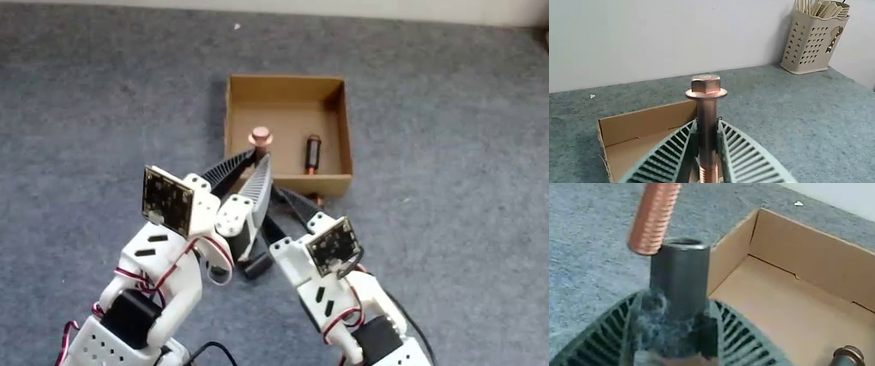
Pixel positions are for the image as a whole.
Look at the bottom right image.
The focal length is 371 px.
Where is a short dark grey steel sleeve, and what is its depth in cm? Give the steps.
Pixel: (679, 278)
Edges: (650, 277), (707, 280)
Apparent size = √((707 - 650)² + (280 - 277)²) = 57 px
True size ≈ 1.7 cm
Distance = focal length · true size / apparent size = 371 · 1.7 / 57 = 11.1 cm
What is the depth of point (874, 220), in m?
0.45
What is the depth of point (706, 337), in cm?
10.9
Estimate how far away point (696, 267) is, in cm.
10.6
